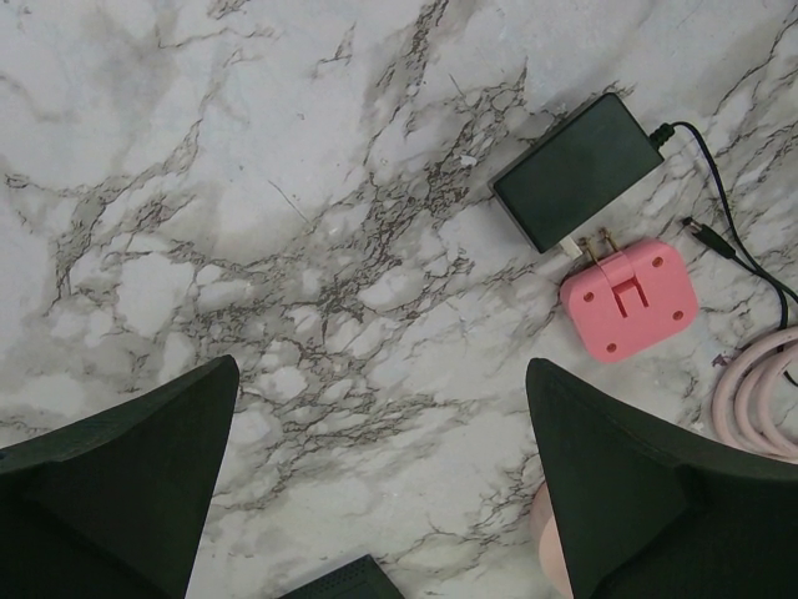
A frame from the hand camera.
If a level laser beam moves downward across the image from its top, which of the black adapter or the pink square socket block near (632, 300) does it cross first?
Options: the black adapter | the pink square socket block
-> the black adapter
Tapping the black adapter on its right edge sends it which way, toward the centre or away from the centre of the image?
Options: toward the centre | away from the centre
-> toward the centre
